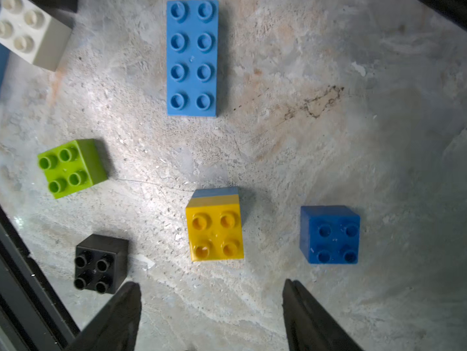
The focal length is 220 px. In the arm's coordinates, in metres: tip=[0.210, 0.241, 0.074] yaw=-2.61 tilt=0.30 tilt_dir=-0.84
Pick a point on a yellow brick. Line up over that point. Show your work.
Yellow brick: at (213, 213)
Spot straight below the gripper: (212, 244)
Offset right in the image ~ 0.000 m
Offset up in the image ~ 0.018 m
Image right, in the arm's axes = (cos(yaw), sin(yaw)) = (cos(-2.61), sin(-2.61)) = (-0.862, -0.507)
Image up, in the arm's axes = (-sin(yaw), cos(yaw)) = (0.507, -0.862)
Move = offset right * image right + offset up * image up = 0.000 * (-0.862, -0.507) + 0.018 * (0.507, -0.862) = (0.009, -0.016) m
Goal = tip + move = (0.210, 0.241) + (0.009, -0.016) = (0.219, 0.225) m
Length of the move = sqrt(0.009**2 + (-0.016)**2) = 0.018 m
Lined up to begin with (within 0.02 m)? 0.018 < 0.02, so yes
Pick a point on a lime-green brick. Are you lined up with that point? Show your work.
Lime-green brick: at (70, 164)
Spot straight below the gripper: (212, 244)
Offset right in the image ~ -0.098 m
Offset up in the image ~ 0.042 m
Image right, in the arm's axes = (cos(yaw), sin(yaw)) = (cos(-2.61), sin(-2.61)) = (-0.862, -0.507)
Image up, in the arm's axes = (-sin(yaw), cos(yaw)) = (0.507, -0.862)
Move = offset right * image right + offset up * image up = -0.098 * (-0.862, -0.507) + 0.042 * (0.507, -0.862) = (0.106, 0.013) m
Goal = tip + move = (0.210, 0.241) + (0.106, 0.013) = (0.316, 0.254) m
Length of the move = sqrt(0.106**2 + 0.013**2) = 0.107 m
Lined up (within 0.02 m)? 0.107 >= 0.02, so no
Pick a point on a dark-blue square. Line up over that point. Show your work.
Dark-blue square: at (329, 224)
Spot straight below the gripper: (212, 244)
Offset right in the image ~ 0.074 m
Offset up in the image ~ 0.009 m
Image right, in the arm's axes = (cos(yaw), sin(yaw)) = (cos(-2.61), sin(-2.61)) = (-0.862, -0.507)
Image up, in the arm's axes = (-sin(yaw), cos(yaw)) = (0.507, -0.862)
Move = offset right * image right + offset up * image up = 0.074 * (-0.862, -0.507) + 0.009 * (0.507, -0.862) = (-0.059, -0.045) m
Goal = tip + move = (0.210, 0.241) + (-0.059, -0.045) = (0.151, 0.196) m
Length of the move = sqrt((-0.059)**2 + (-0.045)**2) = 0.074 m
Lined up to begin with (within 0.02 m)? 0.074 >= 0.02, so no
